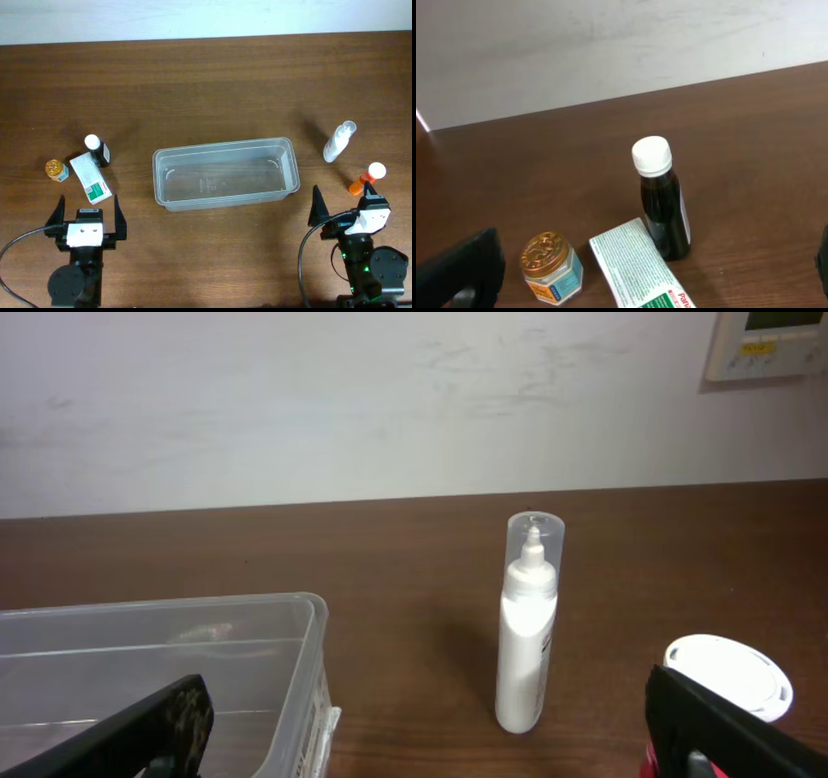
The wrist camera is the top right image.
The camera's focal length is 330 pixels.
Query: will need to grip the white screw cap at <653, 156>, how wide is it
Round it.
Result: 3 centimeters
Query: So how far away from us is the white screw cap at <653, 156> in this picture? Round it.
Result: 25 centimeters
